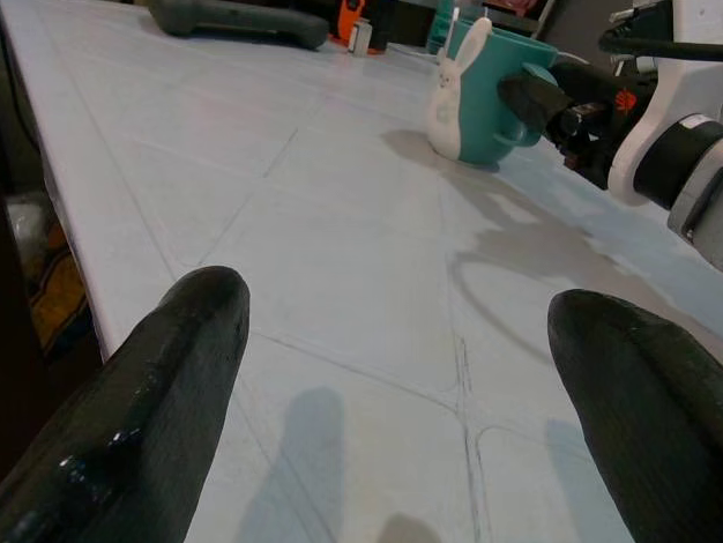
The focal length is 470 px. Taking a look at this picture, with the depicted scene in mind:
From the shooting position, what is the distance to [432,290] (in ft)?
0.72

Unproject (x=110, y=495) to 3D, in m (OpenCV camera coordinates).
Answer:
(-0.028, 0.025, 0.053)

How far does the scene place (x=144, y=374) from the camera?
0.203ft

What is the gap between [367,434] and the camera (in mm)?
148

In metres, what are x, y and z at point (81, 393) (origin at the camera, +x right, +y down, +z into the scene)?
(-0.037, 0.016, 0.062)

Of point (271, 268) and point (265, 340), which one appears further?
point (271, 268)

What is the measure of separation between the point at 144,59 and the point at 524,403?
0.41 meters

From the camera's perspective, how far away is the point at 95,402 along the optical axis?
6.0 cm

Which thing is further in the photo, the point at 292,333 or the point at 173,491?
the point at 292,333

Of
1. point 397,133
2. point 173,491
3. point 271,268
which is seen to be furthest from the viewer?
point 397,133

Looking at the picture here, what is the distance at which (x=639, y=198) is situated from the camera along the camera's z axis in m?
0.26

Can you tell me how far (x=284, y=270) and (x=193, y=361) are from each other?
0.447ft

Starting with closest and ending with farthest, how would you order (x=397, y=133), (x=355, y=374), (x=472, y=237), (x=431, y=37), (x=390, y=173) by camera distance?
(x=355, y=374) < (x=472, y=237) < (x=390, y=173) < (x=397, y=133) < (x=431, y=37)

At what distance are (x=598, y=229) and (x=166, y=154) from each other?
11.31 inches

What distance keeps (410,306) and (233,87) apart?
0.942 ft

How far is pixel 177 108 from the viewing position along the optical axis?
33.0 cm

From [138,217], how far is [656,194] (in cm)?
25.6

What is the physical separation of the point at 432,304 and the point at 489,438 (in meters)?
0.07

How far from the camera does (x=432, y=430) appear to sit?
0.508ft

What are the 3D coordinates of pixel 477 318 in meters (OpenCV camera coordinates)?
(0.052, 0.021, 0.210)

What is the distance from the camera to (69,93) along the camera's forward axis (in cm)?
30.9

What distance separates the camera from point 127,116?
300mm
